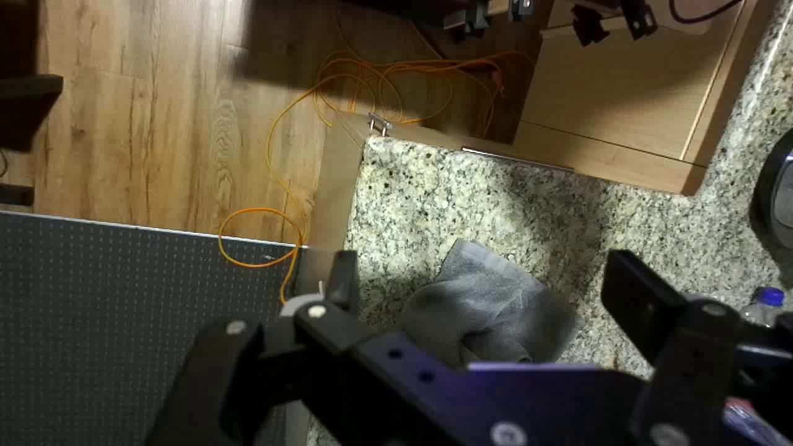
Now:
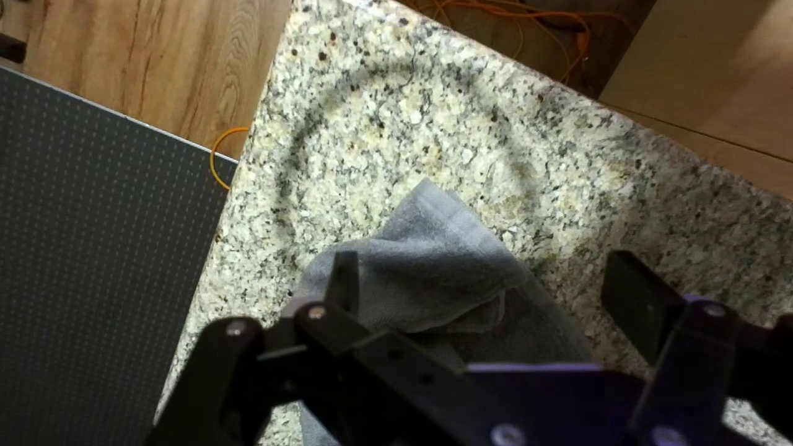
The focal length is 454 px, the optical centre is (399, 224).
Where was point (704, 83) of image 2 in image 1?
[593, 103]
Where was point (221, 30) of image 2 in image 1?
[207, 136]
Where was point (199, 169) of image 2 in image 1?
[210, 254]
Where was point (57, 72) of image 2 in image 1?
[67, 204]
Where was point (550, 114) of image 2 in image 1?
[519, 182]
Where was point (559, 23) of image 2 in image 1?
[474, 67]
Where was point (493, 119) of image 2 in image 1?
[488, 193]
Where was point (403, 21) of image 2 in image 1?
[427, 154]
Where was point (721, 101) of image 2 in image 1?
[607, 117]
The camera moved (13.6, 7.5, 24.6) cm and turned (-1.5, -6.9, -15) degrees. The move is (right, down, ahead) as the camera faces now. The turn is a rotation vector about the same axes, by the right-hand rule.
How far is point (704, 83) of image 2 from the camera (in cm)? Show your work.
In image 1: (593, 103)
Lens distortion: small
With the camera's turn undone = (593, 103) rotated by (1.5, 6.9, 15) degrees = (691, 148)
Shift in y = 148 − 83 = 65 px
Pixels from centre = 148 − 224 = -76 px
Depth = (focal length × move down − pixels from centre × move ahead) / shift = (454 × 7.5 − (-76) × 24.6) / 65 = (3405 − (-1869.6)) / 65 = 5274.6 / 65 = 81.1 cm
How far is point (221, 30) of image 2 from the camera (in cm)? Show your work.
In image 1: (207, 136)
Lens distortion: small
With the camera's turn undone = (207, 136) rotated by (1.5, 6.9, 15) degrees = (296, 89)
Shift in x = 296 − 221 = 75 px
Pixels from centre = 296 − 399 = -103 px
Depth = (focal length × move right − pixels from centre × move ahead) / shift = (454 × 13.6 − (-103) × 24.6) / 75 = (6174.4 − (-2533.8)) / 75 = 8708.2 / 75 = 116.1 cm
